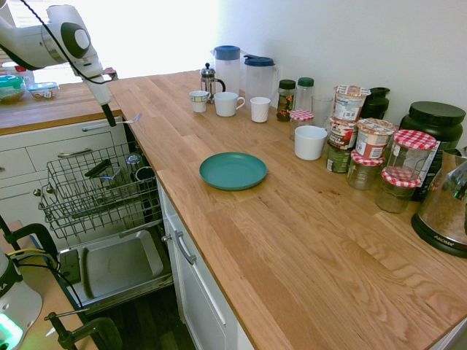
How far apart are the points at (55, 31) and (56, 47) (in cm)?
3.6
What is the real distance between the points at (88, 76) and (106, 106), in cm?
12.8
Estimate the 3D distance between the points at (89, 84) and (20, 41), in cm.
17.1
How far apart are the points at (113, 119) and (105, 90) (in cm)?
14.3
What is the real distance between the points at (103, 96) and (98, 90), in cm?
2.0
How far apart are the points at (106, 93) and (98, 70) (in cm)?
6.5
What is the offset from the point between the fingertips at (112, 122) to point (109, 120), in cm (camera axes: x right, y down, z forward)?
-0.2, -0.4, -1.9
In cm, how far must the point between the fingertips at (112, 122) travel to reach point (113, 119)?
2.0
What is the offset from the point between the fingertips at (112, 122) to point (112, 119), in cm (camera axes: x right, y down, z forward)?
0.7, -0.9, -1.7
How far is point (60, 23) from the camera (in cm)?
68.7
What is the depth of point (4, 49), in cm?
66.7
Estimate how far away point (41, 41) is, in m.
0.683
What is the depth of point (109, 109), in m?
0.913
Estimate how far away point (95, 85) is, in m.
0.797
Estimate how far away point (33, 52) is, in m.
0.692
